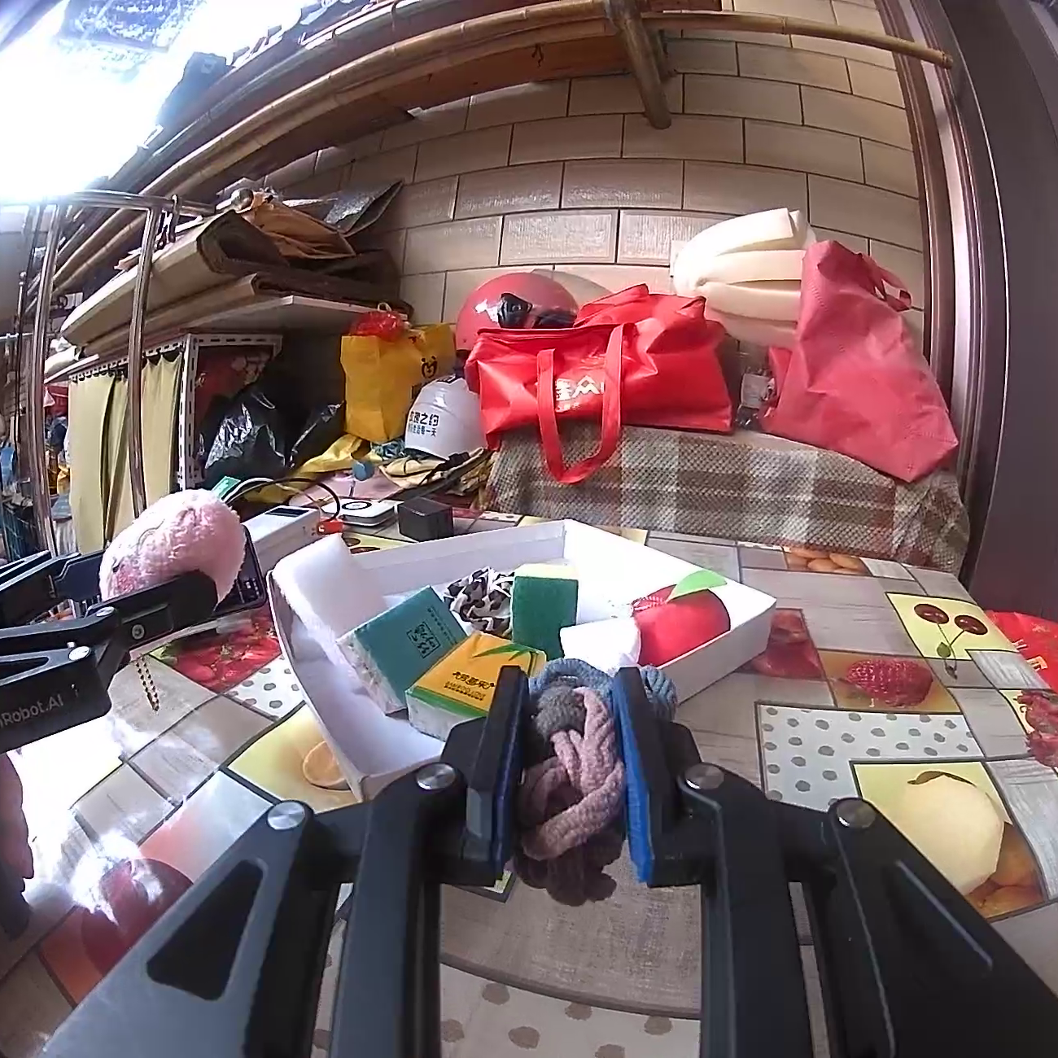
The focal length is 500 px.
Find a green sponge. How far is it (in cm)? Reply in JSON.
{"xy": [544, 603], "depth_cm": 31.9}
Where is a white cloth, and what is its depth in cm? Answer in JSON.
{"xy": [601, 644], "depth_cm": 28.3}
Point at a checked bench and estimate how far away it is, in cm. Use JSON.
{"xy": [723, 489], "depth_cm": 68.9}
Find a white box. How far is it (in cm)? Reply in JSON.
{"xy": [731, 652], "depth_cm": 31.4}
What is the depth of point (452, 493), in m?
0.879
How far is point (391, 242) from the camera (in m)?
1.075
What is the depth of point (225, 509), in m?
0.161
